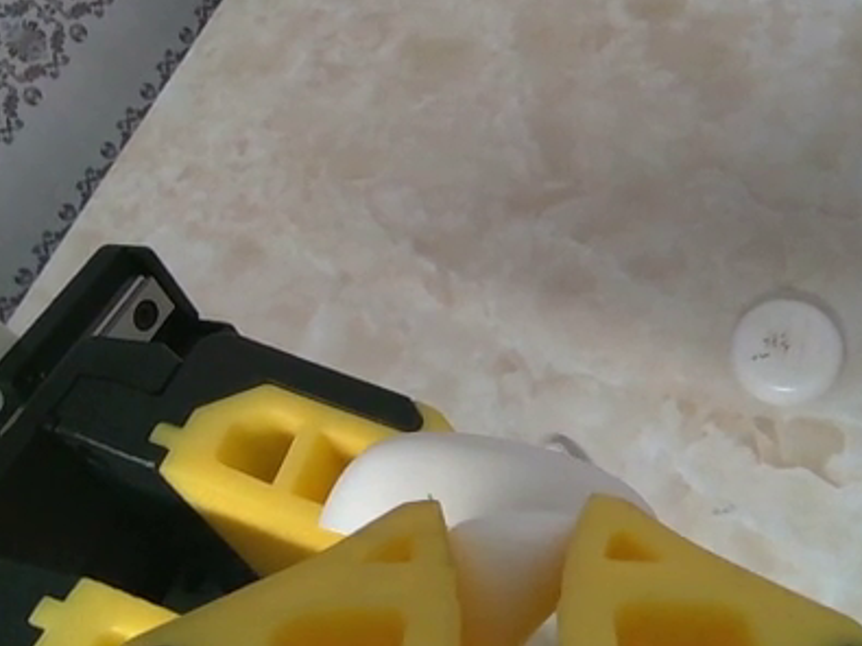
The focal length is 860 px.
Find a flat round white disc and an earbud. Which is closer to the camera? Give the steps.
Flat round white disc: at (786, 350), depth ≈ 38.3 cm
Earbud: at (529, 572), depth ≈ 8.7 cm
Comparison: 8.7 < 38.3
Answer: earbud
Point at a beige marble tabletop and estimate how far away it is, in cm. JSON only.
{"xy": [725, 25], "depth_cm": 49.9}
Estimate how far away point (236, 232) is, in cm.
56.1
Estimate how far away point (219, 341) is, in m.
0.14
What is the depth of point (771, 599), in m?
0.07
